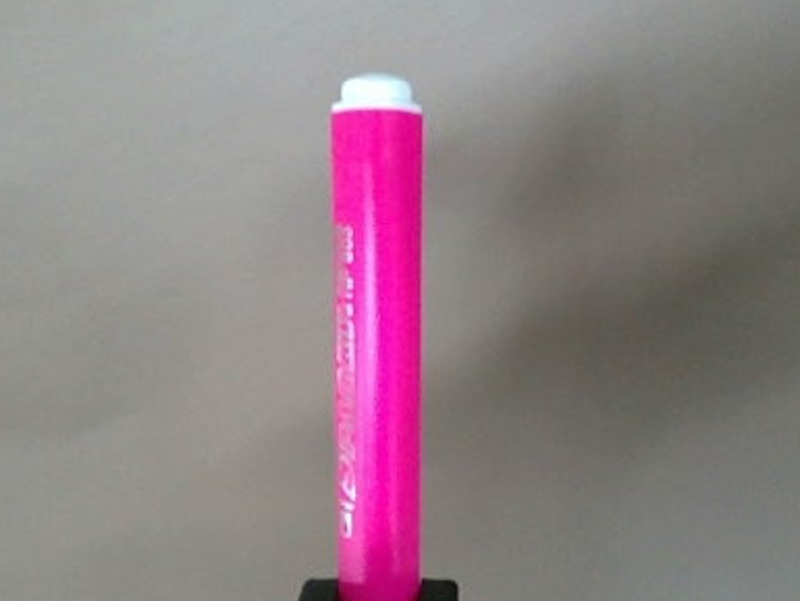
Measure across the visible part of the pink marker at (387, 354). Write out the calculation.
Actual size ≈ 1.4 cm
Edge pixels: (335, 354), (420, 354)
Apparent size = 420 - 335 = 85 px
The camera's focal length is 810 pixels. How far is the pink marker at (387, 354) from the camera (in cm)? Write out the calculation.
Depth = focal length · actual size / apparent size = 810 · 1.4 / 85 = 13.3 cm
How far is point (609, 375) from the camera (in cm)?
27.0
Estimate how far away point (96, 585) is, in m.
0.322
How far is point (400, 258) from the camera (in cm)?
13.2
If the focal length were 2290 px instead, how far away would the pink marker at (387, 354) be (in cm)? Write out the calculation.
Depth = focal length · actual size / apparent size = 2290 · 1.4 / 85 = 37.7 cm
